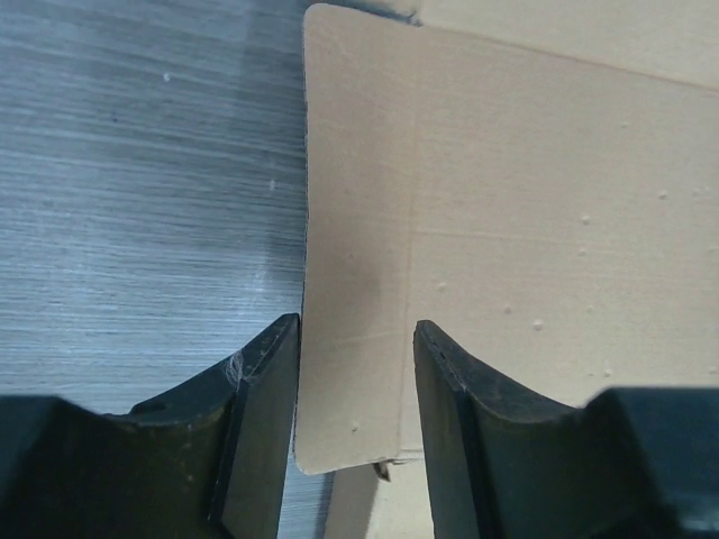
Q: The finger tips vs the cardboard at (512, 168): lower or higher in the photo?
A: Lower.
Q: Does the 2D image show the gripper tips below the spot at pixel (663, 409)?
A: No.
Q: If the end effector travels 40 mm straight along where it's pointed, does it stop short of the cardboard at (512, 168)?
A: Yes.
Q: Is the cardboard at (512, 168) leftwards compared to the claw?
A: No.
